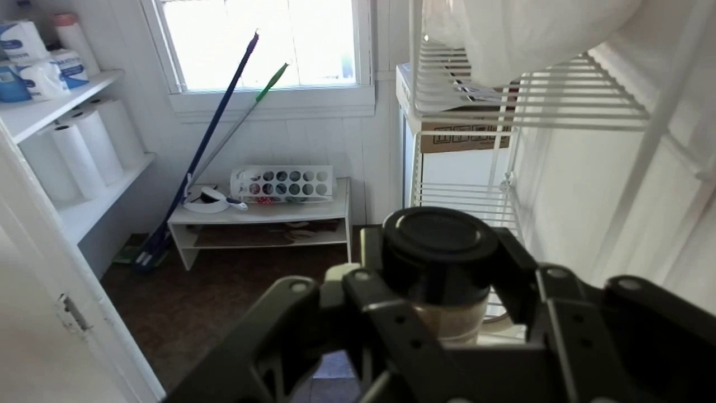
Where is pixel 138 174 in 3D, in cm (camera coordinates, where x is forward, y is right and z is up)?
(175.1, -94.9, 12.7)

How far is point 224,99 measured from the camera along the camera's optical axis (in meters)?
1.580

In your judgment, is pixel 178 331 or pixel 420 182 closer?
pixel 420 182

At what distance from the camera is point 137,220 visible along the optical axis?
82.56 inches

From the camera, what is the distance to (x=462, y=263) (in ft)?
0.444

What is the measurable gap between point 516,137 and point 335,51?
1.232 metres

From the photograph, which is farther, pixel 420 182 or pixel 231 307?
pixel 231 307

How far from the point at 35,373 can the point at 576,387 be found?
1.050 m

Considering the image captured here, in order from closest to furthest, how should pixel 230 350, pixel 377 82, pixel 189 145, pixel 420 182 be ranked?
pixel 230 350 → pixel 420 182 → pixel 377 82 → pixel 189 145

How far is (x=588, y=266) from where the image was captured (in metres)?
0.303

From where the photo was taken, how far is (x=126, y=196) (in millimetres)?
2012

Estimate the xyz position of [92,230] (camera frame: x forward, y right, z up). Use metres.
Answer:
(1.873, -1.225, -0.117)

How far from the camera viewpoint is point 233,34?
5.019ft

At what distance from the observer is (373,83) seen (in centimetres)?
158.8

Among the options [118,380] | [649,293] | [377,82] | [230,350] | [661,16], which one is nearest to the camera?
[230,350]

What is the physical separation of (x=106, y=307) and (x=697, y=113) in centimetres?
91.4

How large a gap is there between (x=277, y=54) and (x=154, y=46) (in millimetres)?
468

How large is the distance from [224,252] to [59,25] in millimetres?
1092

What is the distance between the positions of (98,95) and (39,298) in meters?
1.293

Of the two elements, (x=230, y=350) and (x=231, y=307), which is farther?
(x=231, y=307)

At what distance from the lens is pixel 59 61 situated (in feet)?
4.715

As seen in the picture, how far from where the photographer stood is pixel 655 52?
21.9 centimetres

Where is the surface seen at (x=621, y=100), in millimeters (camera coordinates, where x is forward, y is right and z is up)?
(257, 163, 65)
